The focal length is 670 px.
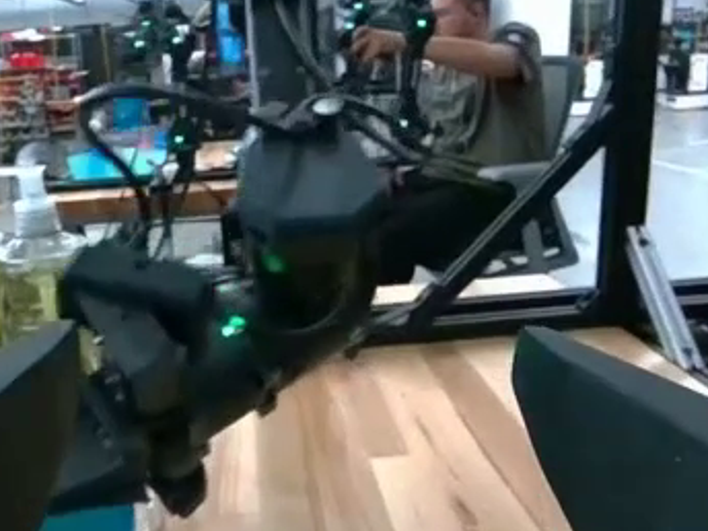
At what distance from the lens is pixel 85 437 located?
11.26 inches

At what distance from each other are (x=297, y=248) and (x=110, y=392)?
4.06 inches

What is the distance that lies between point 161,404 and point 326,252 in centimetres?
9.1

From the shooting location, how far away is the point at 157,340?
23.9 centimetres

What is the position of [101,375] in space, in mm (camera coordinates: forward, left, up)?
(281, 111, -49)

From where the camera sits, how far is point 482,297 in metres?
0.799

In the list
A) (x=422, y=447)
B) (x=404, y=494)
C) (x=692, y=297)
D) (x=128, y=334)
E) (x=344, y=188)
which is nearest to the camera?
(x=128, y=334)

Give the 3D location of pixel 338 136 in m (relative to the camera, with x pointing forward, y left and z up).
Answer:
(0.300, 0.008, 0.058)

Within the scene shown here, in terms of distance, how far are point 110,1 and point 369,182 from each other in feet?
16.747

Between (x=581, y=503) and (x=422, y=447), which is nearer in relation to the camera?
(x=581, y=503)

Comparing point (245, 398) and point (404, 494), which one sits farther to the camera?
point (404, 494)

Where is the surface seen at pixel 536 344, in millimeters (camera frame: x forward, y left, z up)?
(107, -27, -12)

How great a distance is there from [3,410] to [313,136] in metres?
0.237

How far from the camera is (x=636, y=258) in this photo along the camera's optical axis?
738mm

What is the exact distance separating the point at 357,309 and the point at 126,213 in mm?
1422

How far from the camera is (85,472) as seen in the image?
278mm

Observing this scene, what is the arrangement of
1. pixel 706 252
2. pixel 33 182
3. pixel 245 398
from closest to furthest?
pixel 245 398 < pixel 33 182 < pixel 706 252

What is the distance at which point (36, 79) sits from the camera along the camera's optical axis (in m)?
4.660

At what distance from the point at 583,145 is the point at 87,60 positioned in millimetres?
4796

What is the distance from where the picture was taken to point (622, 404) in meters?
0.087

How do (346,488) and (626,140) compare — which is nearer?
(346,488)

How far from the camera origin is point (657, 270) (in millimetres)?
729

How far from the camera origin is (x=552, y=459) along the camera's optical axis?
0.102 meters
